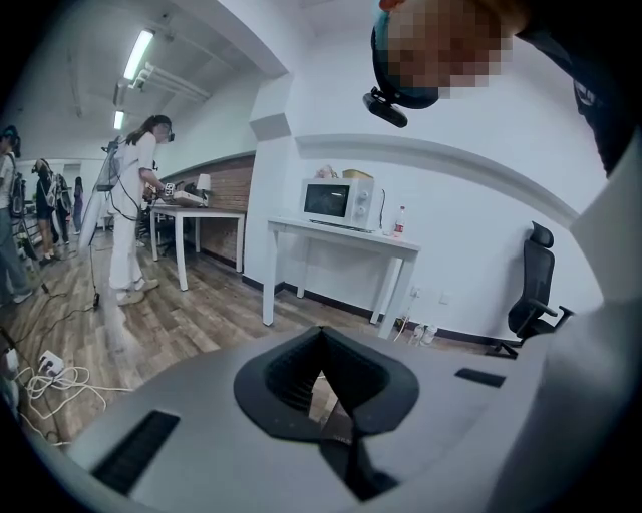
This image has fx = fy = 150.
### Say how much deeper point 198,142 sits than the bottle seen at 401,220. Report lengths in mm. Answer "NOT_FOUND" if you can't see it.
About 734 millimeters.

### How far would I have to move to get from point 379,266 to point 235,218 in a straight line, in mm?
About 1744 millimeters.

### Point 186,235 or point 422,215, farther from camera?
Point 186,235.

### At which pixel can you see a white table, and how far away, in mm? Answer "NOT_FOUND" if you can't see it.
341,231, 670 millimeters

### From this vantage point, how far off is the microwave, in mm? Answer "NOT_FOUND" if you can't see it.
About 778 millimeters.

